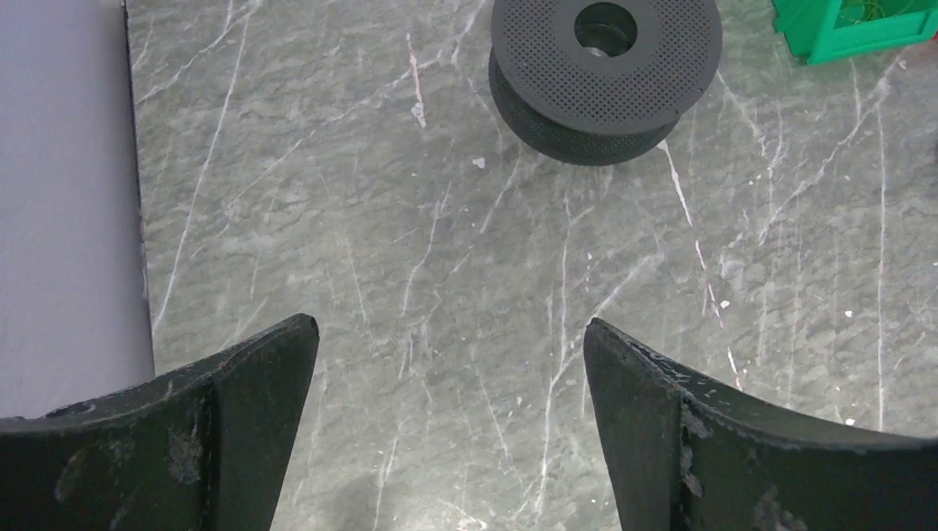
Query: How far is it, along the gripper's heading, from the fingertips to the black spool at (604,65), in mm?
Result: 308 mm or so.
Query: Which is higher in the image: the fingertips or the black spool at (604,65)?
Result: In the image, the black spool at (604,65) appears higher than the fingertips.
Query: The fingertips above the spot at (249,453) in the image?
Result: Yes.
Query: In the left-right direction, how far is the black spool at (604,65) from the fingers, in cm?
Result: About 11.9 cm to the right, I think.
